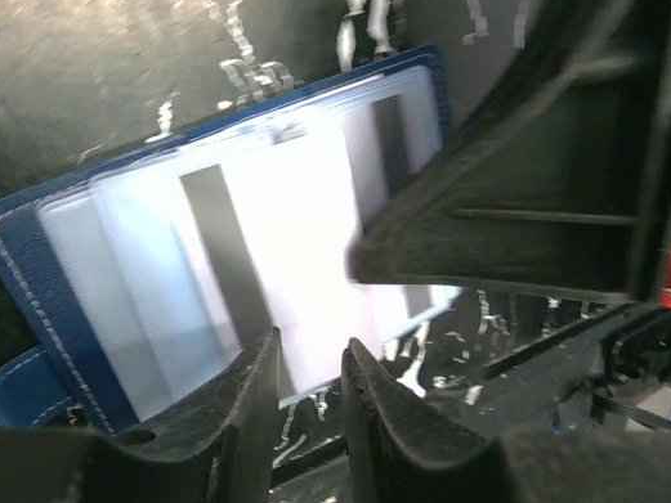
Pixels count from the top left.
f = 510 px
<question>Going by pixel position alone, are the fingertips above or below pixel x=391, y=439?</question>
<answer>Above</answer>
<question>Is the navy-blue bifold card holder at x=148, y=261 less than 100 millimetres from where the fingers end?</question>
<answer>Yes</answer>
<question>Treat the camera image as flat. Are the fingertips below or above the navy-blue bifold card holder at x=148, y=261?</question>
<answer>Below</answer>
